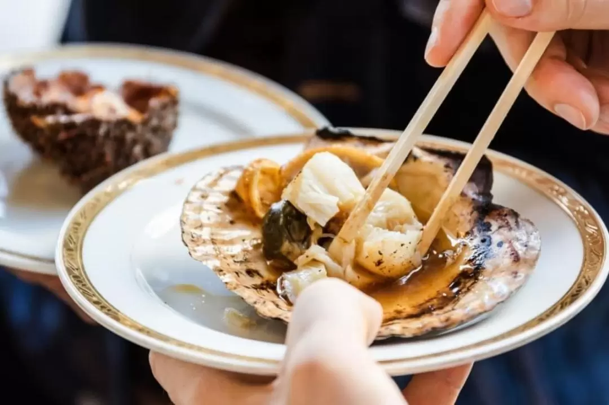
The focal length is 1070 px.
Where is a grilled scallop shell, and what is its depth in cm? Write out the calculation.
Pixel: (422, 187)
Opposite edges: (183, 231), (539, 250)
Size in the image = sqrt((539 - 183)^2 + (250 - 231)^2) = 357 px
True size ≈ 12.5 cm
Distance = focal length * true size / size in the image = 1070 * 12.5 / 357 = 37.5 cm
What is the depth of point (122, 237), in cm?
39.0
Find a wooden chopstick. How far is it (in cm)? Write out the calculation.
Pixel: (414, 131)
Opposite edges: (330, 252), (489, 14)
Size in the image = sqrt((489 - 330)^2 + (252 - 14)^2) = 286 px
True size ≈ 9.9 cm
Distance = focal length * true size / size in the image = 1070 * 9.9 / 286 = 37.0 cm
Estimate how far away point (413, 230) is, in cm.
37.6
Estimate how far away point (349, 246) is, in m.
0.367
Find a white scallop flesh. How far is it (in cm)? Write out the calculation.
Pixel: (389, 237)
Opposite edges: (383, 276), (397, 192)
Size in the image = sqrt((397 - 383)^2 + (276 - 192)^2) = 85 px
True size ≈ 2.9 cm
Distance = focal length * true size / size in the image = 1070 * 2.9 / 85 = 36.5 cm
